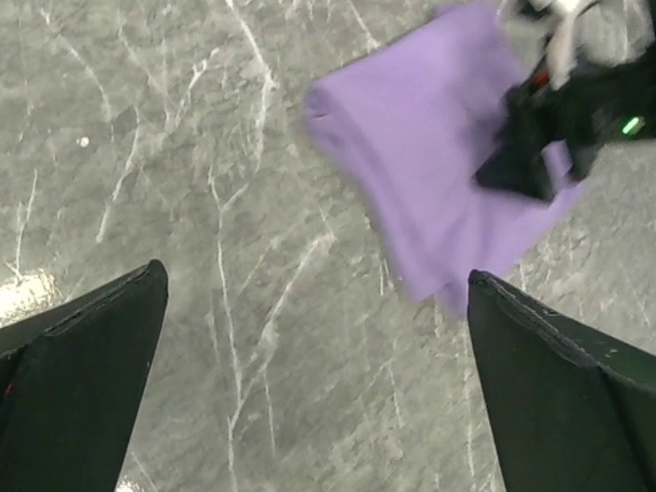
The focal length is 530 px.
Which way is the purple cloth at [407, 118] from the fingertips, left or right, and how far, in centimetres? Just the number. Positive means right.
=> 6.6
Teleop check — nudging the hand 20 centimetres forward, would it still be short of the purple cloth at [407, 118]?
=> yes
